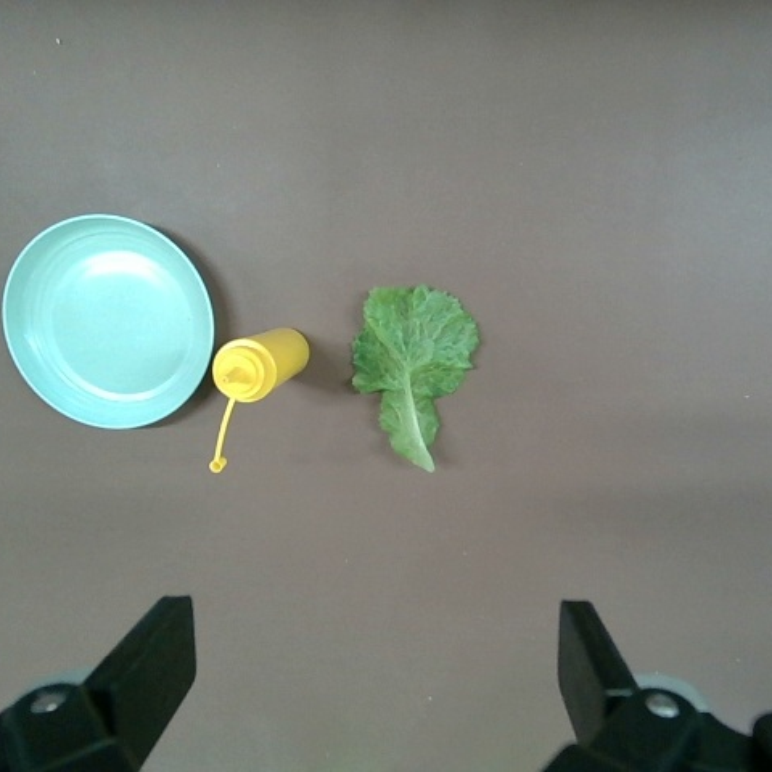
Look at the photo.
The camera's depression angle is 79°.
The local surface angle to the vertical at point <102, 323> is 89°.
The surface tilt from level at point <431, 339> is 18°.
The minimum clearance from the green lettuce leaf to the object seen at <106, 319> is 0.131 m.
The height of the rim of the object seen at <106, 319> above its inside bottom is 0.018 m.
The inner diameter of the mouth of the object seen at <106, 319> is 0.185 m.
